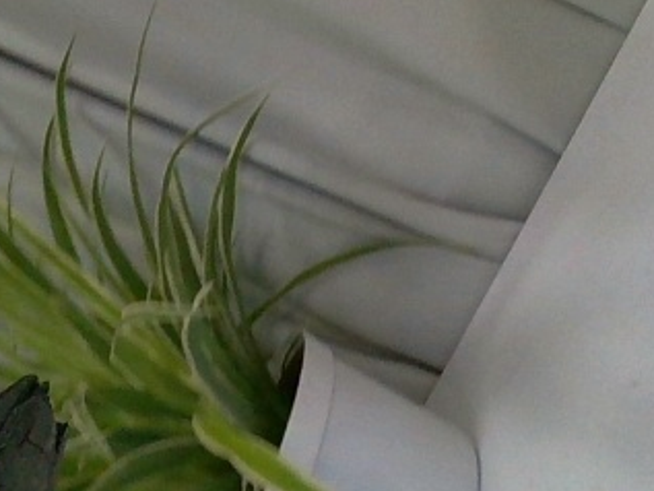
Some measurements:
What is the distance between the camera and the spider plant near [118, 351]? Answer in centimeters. Roughly 44.0 cm
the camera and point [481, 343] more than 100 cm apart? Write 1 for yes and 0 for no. 0
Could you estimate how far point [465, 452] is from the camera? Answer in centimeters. Roughly 52.3 cm
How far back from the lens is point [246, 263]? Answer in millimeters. Roughly 579 mm
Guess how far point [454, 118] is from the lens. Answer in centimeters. Roughly 58.1 cm
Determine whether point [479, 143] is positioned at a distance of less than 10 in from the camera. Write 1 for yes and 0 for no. 0
